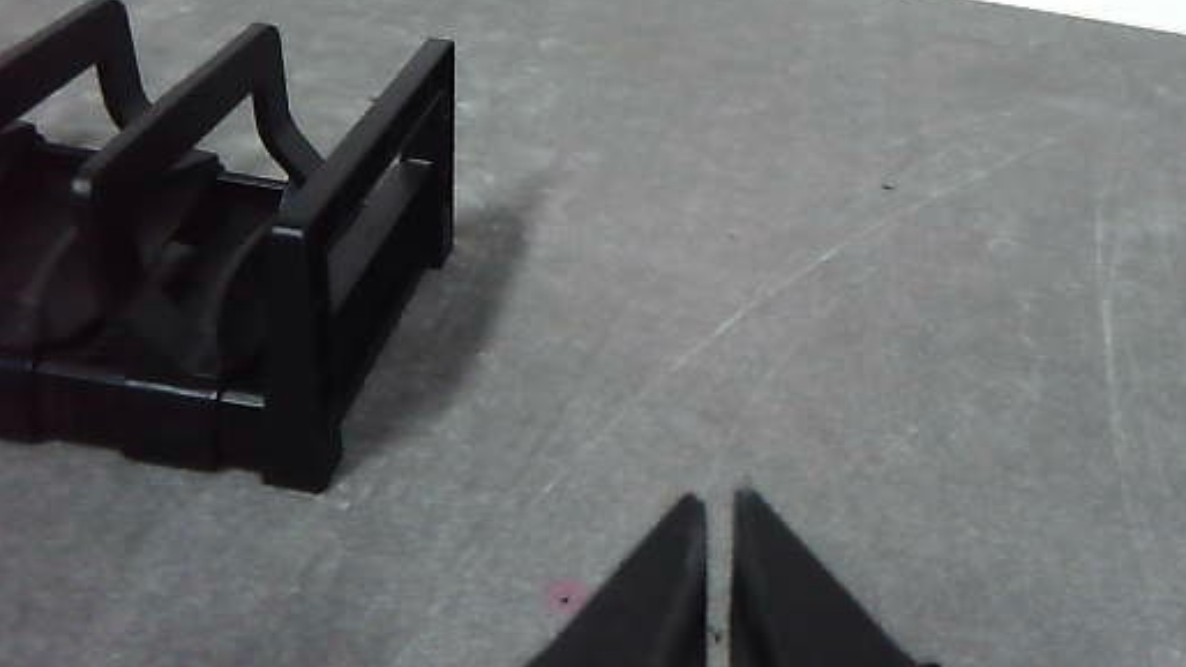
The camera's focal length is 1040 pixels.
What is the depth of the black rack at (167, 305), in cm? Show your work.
Real span ≈ 11.3 cm
Opposite edges: (167, 463), (219, 50)
Span in the image = √((219 - 167)² + (463 - 50)²) = 416 px
Depth = focal length · real span / span in the image = 1040 · 11.3 / 416 = 28.2 cm
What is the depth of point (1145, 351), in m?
0.38
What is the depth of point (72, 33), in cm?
29.7
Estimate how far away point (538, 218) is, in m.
0.39
